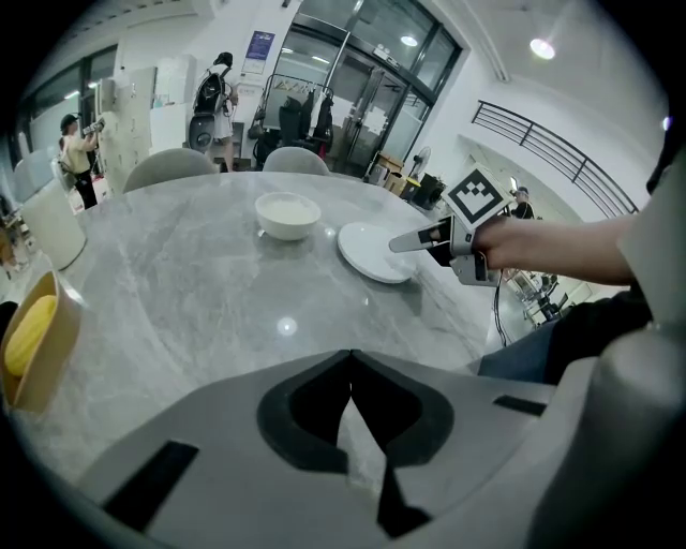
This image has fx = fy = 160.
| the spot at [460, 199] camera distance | 16.9cm. |
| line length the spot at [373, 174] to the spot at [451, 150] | 263.4cm. |
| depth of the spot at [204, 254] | 17.5cm. |
